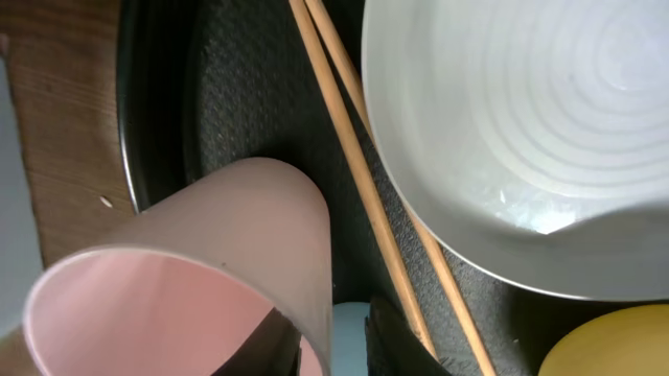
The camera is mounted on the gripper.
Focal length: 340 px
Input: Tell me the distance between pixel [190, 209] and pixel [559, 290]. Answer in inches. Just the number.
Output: 5.7
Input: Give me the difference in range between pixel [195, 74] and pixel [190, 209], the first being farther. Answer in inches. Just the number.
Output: 2.1
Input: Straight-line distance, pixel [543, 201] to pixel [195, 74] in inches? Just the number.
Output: 6.0
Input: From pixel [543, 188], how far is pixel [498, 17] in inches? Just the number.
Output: 2.7
